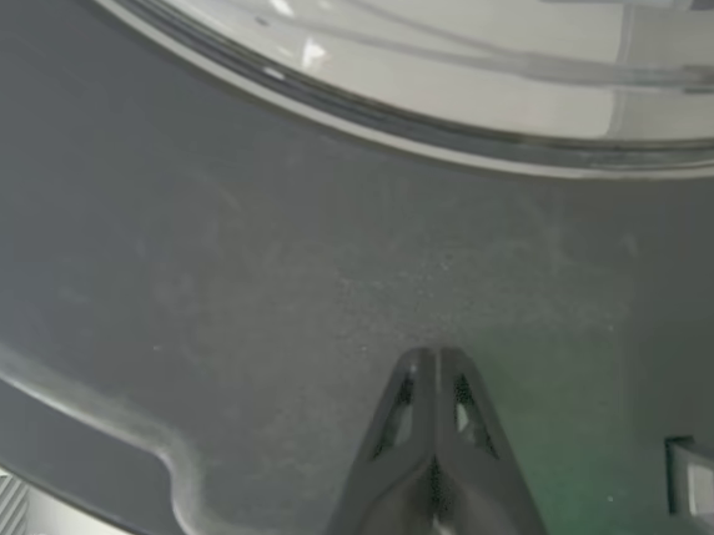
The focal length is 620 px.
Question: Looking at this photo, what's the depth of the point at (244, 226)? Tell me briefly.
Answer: The point at (244, 226) is at a depth of 135 millimetres.

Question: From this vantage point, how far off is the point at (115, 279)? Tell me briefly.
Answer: In camera coordinates, the point at (115, 279) has a depth of 133 millimetres.

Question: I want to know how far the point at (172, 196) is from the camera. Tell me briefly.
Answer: From the viewpoint of this photo, the point at (172, 196) is 137 millimetres away.

